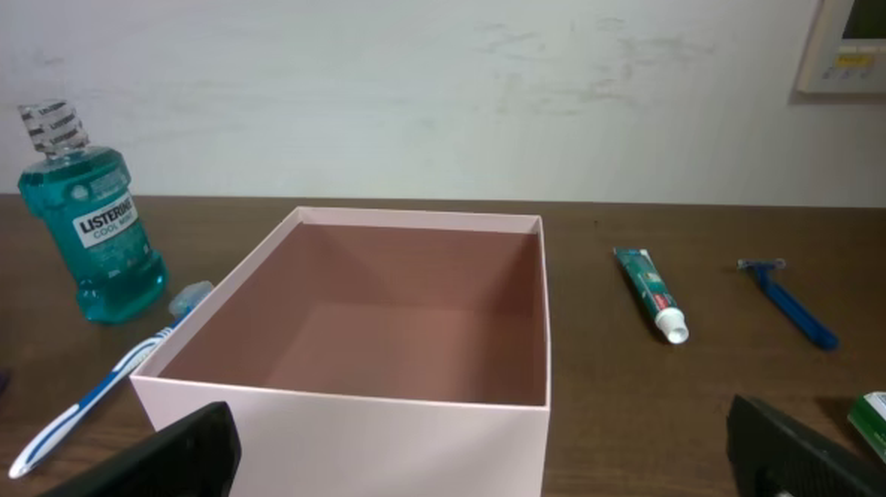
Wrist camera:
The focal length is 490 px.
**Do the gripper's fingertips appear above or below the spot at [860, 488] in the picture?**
Above

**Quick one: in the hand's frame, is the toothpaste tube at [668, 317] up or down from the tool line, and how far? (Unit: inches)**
Down by 5.2 inches

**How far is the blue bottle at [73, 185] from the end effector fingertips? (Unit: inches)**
15.9 inches

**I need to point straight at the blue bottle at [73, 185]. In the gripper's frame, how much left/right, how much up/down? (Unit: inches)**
Left by 11.7 inches, then down by 1.3 inches

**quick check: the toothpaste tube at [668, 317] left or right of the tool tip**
Right

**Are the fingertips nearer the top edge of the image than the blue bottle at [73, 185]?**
No

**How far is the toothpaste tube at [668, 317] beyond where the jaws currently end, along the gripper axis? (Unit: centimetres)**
25.2 centimetres

